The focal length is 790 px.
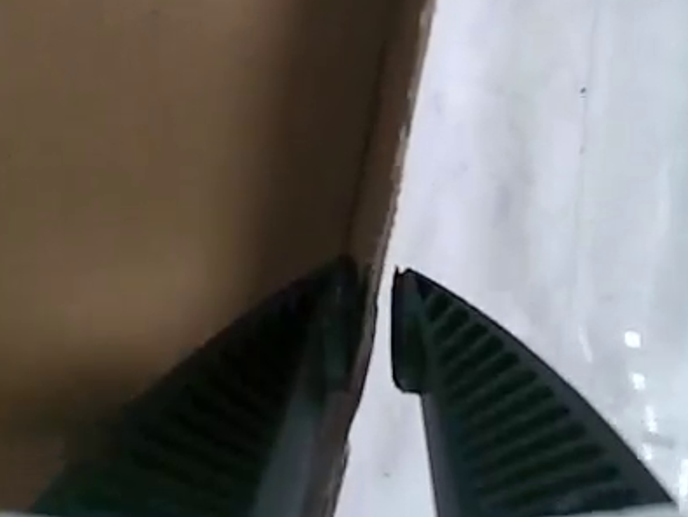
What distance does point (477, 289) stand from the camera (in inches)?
6.54

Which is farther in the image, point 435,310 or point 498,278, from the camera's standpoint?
point 498,278

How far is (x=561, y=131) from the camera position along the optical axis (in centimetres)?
16.0

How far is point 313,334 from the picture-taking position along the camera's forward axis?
0.12 meters

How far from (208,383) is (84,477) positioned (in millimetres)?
22

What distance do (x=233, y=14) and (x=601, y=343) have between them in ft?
0.35

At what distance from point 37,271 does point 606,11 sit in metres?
0.13

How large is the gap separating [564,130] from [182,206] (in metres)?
0.08

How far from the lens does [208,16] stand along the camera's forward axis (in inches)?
6.60

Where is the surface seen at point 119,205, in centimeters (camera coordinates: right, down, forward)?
(-4.7, -1.2, 17.2)

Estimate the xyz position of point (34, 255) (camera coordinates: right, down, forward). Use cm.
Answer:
(-6.5, -0.1, 17.5)

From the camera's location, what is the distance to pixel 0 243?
0.17m

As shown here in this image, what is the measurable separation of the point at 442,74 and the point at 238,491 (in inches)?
4.00

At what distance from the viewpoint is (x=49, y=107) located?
0.563 feet

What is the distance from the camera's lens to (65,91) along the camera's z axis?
171 millimetres

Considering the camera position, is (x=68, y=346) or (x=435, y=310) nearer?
(x=435, y=310)

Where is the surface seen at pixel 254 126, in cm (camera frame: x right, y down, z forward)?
(-1.9, -2.8, 16.9)

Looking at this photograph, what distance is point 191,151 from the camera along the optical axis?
17.1cm

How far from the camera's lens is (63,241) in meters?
0.17

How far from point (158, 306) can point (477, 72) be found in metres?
0.08
